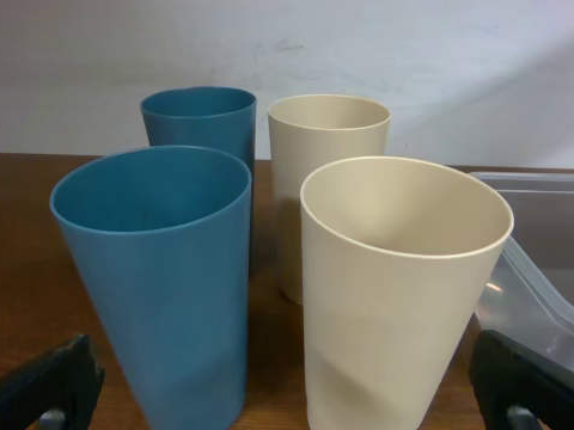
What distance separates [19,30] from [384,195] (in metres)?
0.638

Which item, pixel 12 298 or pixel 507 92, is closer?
pixel 12 298

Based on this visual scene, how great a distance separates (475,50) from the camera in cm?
54.0

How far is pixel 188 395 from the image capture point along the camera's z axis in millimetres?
210

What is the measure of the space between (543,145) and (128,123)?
66.4 centimetres

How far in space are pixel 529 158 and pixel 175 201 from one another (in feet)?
1.956

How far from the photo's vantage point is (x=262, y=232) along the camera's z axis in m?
0.449

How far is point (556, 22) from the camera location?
51.4 centimetres

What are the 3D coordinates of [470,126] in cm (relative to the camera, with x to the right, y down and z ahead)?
(28.3, -13.7, 59.5)

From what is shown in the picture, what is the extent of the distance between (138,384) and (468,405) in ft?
0.710

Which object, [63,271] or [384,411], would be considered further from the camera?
[63,271]

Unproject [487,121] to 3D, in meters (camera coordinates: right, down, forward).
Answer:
(0.307, -0.144, 0.589)

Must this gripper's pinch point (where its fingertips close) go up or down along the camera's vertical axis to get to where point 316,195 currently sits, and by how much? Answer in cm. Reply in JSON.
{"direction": "up", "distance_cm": 4.4}

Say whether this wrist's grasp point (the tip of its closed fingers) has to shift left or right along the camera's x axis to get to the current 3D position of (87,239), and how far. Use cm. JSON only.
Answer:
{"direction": "left", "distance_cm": 7.6}

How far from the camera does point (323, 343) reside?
0.175 meters

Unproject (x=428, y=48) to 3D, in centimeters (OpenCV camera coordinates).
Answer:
(20.0, -23.5, 54.5)

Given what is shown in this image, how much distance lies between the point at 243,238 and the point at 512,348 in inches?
5.01

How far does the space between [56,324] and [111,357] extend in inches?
2.73

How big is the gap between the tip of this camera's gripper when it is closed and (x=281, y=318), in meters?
0.248

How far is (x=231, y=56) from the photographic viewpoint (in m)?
0.572

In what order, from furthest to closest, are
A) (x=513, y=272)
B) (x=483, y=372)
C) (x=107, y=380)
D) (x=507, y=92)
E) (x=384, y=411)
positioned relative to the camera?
(x=507, y=92) > (x=107, y=380) > (x=513, y=272) > (x=384, y=411) > (x=483, y=372)

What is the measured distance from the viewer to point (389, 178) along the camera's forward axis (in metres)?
0.209

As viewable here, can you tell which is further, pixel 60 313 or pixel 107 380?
pixel 60 313

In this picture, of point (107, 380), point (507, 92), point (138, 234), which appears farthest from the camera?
point (507, 92)

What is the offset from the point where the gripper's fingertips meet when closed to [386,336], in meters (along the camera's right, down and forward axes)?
(0.040, 0.014, 0.057)

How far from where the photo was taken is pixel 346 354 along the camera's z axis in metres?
0.167

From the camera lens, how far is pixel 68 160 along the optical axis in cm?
63.4
